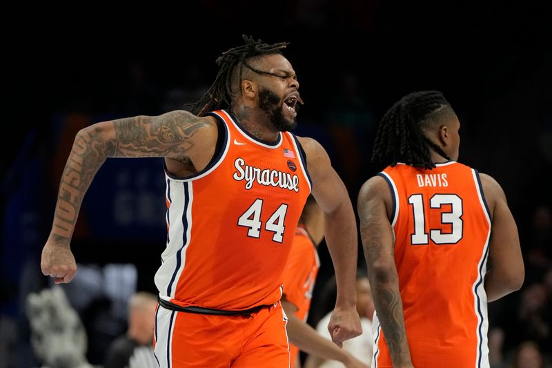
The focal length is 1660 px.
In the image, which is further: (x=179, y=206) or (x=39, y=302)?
(x=39, y=302)

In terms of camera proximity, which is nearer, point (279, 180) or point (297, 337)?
point (279, 180)

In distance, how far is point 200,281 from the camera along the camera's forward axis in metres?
7.61

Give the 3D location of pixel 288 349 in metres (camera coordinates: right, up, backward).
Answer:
(0.06, -0.79, -7.96)

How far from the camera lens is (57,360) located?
54.2ft

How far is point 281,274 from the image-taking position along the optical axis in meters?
8.03

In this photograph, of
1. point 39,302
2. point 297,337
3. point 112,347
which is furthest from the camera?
point 39,302

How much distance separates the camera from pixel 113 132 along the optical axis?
7004 millimetres

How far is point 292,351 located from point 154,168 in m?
10.1

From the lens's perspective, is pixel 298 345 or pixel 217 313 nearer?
pixel 217 313

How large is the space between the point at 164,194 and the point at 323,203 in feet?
39.5

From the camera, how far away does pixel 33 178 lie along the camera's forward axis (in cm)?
2017

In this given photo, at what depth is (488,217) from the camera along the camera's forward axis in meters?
7.89

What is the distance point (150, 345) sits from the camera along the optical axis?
12.6 metres

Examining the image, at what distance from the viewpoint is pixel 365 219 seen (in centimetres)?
781

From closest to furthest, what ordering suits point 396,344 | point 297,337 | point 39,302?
point 396,344 → point 297,337 → point 39,302

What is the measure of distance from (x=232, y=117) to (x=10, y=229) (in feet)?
39.1

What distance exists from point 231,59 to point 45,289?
35.4 feet

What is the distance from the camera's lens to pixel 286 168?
7879 millimetres

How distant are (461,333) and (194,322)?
1.24 m

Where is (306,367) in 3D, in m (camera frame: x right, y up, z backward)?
(0.24, -1.44, -13.01)

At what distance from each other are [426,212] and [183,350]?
51.6 inches

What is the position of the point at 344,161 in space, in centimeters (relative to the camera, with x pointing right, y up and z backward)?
(88, 29, -2122)
